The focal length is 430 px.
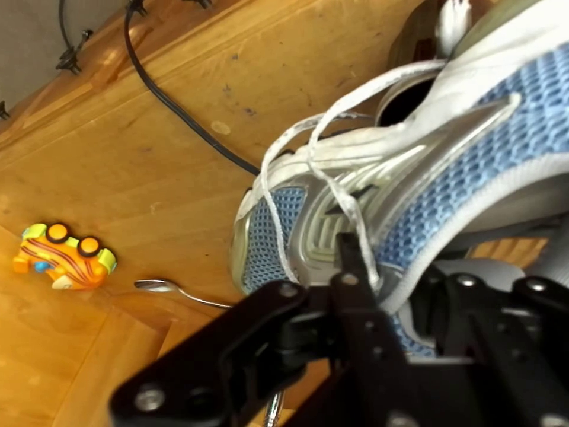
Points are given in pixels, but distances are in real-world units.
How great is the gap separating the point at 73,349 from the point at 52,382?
0.055 metres

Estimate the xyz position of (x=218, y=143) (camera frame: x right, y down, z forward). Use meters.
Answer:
(-0.058, -0.061, 0.382)

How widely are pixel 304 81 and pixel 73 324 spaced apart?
0.599m

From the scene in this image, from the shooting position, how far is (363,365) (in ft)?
0.277

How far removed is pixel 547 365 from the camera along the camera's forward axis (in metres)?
0.085

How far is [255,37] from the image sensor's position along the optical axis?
30.0 cm

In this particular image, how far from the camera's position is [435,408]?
0.081 meters

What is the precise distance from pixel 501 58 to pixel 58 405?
0.754 m

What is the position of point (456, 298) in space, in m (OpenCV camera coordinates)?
(0.046, 0.023, 0.116)

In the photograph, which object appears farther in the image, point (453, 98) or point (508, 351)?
point (453, 98)

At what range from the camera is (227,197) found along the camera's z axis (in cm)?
45.7

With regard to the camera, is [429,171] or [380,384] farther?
[429,171]

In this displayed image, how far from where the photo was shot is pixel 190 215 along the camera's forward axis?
0.502m

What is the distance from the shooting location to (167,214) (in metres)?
0.515

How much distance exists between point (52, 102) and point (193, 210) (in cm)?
19.6

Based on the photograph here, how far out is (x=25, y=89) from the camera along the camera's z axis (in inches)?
60.06

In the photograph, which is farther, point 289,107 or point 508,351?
point 289,107

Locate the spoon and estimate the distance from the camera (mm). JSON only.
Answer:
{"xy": [155, 286], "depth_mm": 660}
